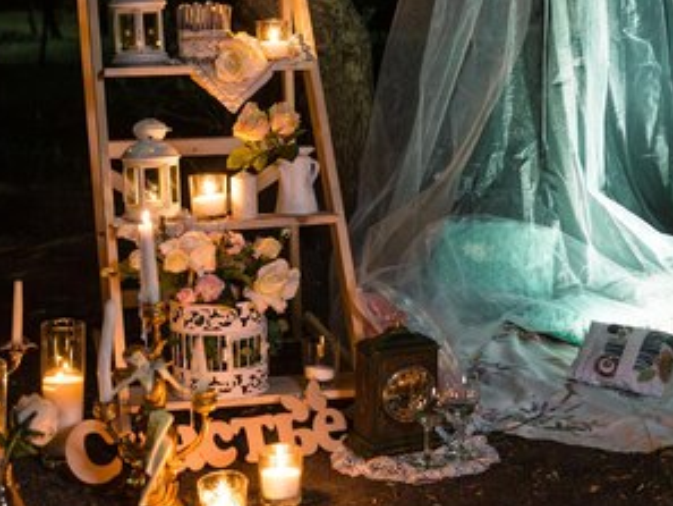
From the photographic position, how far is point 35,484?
4216 mm

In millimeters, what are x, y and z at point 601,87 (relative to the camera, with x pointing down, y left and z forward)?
(-636, -1021, 5331)

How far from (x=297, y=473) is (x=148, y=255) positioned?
773mm

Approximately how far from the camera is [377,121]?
508 centimetres

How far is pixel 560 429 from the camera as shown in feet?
14.9

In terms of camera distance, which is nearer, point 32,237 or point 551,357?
point 551,357

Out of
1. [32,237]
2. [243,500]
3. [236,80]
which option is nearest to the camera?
[243,500]

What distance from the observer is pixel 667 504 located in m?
3.93

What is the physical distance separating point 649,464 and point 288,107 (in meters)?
1.65

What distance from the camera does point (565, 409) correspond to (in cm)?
471

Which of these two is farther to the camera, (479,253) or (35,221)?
(35,221)

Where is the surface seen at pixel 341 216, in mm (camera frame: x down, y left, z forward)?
(-122, -16, 4679)

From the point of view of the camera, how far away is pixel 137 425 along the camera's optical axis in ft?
13.4

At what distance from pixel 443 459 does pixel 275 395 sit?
60 cm

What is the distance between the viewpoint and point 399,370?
4.35 metres

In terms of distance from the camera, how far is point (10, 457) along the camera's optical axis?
3591 millimetres

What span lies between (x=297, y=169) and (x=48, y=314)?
6.85ft

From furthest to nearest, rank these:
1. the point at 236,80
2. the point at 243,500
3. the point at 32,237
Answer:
1. the point at 32,237
2. the point at 236,80
3. the point at 243,500

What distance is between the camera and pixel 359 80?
6.59 m

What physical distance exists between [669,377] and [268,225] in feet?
4.91

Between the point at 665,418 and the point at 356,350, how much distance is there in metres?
1.04

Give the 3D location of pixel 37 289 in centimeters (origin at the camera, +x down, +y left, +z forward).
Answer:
(17, 144, 684)

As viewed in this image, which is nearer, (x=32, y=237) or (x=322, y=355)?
(x=322, y=355)
